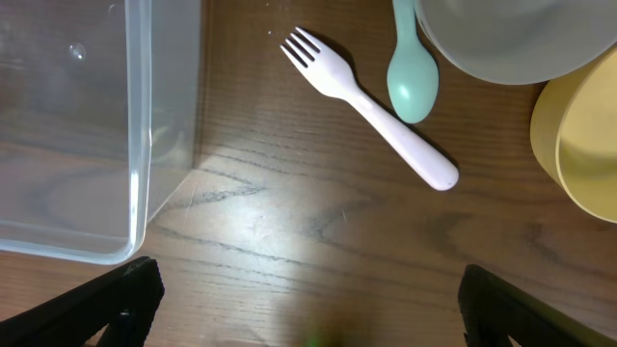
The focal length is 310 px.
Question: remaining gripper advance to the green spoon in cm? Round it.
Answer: Around 14cm

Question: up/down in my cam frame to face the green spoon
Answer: Up

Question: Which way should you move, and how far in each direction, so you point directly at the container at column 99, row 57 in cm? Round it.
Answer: 15cm left, then 5cm up

